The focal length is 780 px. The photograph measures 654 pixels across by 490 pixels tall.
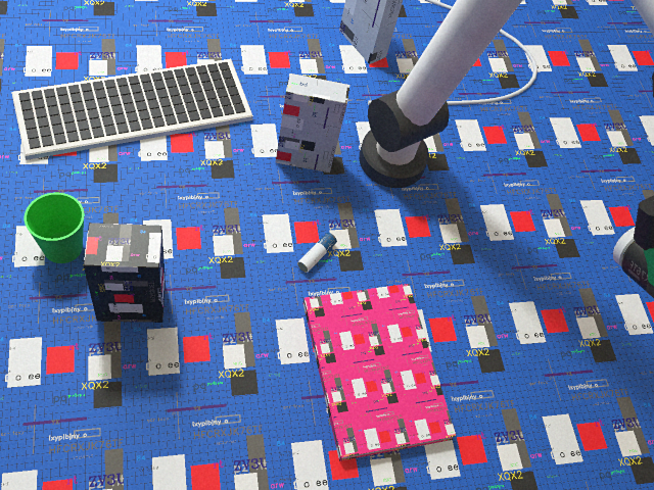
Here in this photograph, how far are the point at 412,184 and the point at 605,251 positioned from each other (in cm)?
32.9

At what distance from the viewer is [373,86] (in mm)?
1368

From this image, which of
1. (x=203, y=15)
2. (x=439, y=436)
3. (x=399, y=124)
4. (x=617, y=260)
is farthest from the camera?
(x=203, y=15)

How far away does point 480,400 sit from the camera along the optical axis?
1.091 meters

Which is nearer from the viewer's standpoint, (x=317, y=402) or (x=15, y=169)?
(x=317, y=402)

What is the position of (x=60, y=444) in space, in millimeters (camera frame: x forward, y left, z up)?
(977, 333, -250)

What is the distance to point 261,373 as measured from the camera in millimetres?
1064

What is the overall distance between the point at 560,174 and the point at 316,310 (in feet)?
1.690

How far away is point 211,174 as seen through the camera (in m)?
1.221

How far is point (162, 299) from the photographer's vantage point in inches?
41.81

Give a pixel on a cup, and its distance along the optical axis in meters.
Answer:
[54, 224], 1.109 meters

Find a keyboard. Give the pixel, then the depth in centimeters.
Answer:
(129, 108), 124.2 centimeters

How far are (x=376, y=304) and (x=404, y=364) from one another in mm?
98

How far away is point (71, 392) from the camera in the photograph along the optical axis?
1012 millimetres

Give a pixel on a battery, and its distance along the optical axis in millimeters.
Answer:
(317, 252), 1152 millimeters

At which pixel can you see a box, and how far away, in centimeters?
(126, 272), 95.4 centimeters

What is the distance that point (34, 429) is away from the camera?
0.982 meters

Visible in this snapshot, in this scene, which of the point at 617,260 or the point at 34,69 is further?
the point at 34,69

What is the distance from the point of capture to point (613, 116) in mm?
1417

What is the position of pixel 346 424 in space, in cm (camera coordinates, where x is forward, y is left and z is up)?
(102.7, -2.6, -23.6)

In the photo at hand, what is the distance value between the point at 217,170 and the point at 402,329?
1.260 ft
